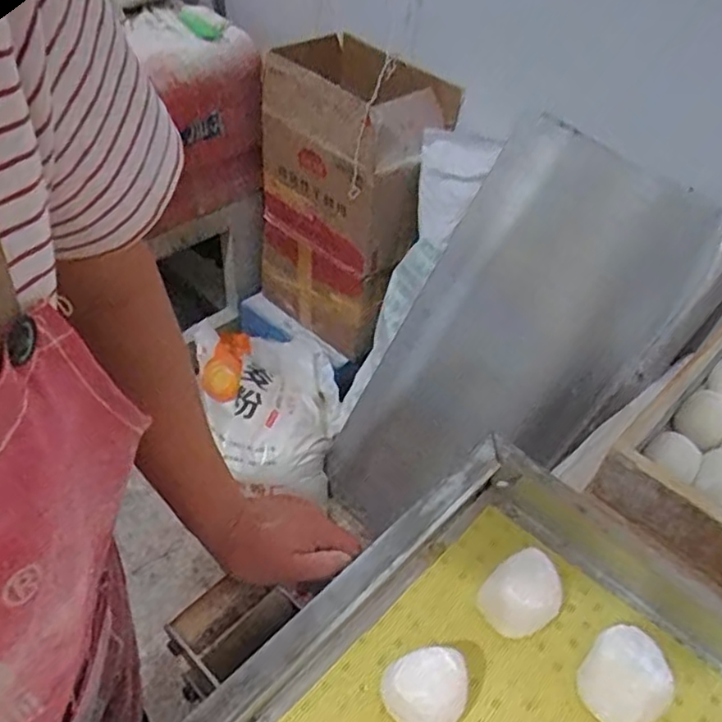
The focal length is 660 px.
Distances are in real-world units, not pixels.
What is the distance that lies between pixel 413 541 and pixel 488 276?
0.80m

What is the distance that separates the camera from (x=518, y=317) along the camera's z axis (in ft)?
3.87

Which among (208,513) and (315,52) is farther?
(315,52)

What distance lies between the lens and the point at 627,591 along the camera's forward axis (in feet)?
1.81

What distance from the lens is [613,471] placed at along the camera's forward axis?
25.77 inches

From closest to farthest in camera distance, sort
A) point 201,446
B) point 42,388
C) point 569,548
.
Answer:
point 42,388 < point 201,446 < point 569,548

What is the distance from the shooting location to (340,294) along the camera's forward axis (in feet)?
4.64

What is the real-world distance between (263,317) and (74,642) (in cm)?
131.1

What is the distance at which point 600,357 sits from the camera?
108.1cm

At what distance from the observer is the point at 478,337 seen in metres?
1.26

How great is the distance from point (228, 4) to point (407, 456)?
3.574ft

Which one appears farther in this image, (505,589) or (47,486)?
(505,589)

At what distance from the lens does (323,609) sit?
0.47 meters

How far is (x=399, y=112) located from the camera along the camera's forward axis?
1.22 m

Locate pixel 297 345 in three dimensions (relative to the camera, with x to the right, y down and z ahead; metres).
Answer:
(-0.152, -0.038, 1.569)

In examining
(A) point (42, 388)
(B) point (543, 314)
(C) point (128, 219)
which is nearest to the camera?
(A) point (42, 388)

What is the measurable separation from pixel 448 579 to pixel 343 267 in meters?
0.91

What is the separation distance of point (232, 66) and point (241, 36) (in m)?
0.08

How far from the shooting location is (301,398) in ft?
4.82

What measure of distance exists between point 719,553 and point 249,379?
1039 mm

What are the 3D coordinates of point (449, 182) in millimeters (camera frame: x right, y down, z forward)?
(165, -335, 1231)

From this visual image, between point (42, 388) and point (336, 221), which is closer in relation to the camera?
point (42, 388)

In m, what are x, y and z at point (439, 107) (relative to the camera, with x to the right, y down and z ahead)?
(0.145, -0.469, 1.211)
